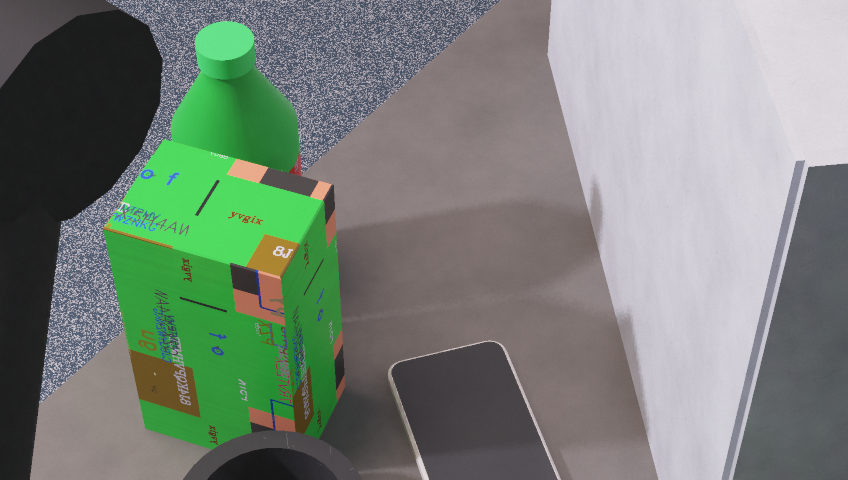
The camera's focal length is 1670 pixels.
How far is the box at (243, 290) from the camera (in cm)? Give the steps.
Physical size ≈ 11.3 cm
Opposite edges: (118, 298), (339, 285)
Size in pixels = sqrt((339 - 118)^2 + (298 - 285)^2) = 221 px
Distance = focal length * physical size / size in pixels = 1670 * 11.3 / 221 = 85.4 cm
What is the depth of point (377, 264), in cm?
100.7
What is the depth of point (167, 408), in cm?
90.2
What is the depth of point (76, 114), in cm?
44.8
